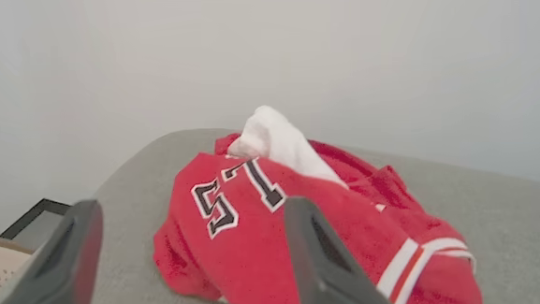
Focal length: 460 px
From the camera, how far is the garment at pixel x=239, y=253? Answer in cm. Just the number. 25.5
If I'm looking through this camera, how far away is the point at x=47, y=135? Answer in cm. Just the number. 79.0
What's the as-the-crow-flies distance from the point at x=425, y=61 to the garment at pixel x=239, y=253? Answer in cm. Just the number. 43.5
The point at x=253, y=167 is how far from the camera? Answer in cm. Just the number. 27.5
what depth is the point at x=59, y=194 at
Answer in cm. Just the number. 86.0
Let me know the depth of the point at x=261, y=188. Answer in cm. Just the number. 26.6
